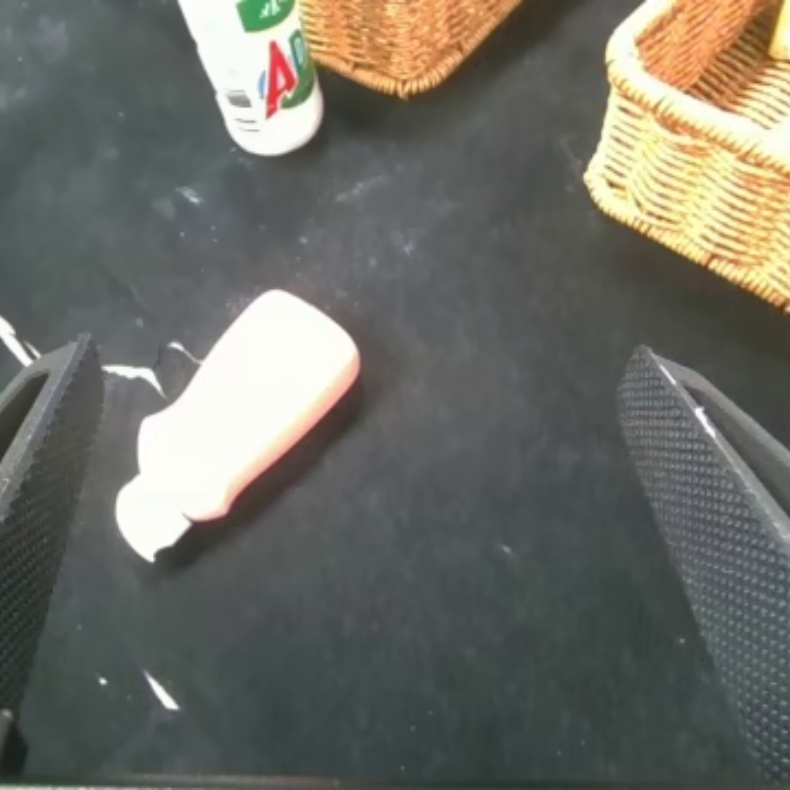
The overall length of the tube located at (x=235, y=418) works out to twelve centimetres.
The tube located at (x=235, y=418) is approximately five centimetres in width.
